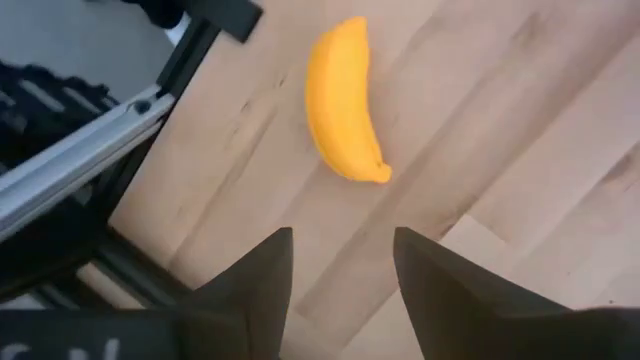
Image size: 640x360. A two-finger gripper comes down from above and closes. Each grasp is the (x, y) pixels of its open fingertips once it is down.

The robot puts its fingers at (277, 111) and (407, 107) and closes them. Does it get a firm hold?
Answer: Yes

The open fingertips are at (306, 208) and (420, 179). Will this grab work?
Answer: No

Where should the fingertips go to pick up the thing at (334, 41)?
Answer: [[295, 117], [387, 99]]

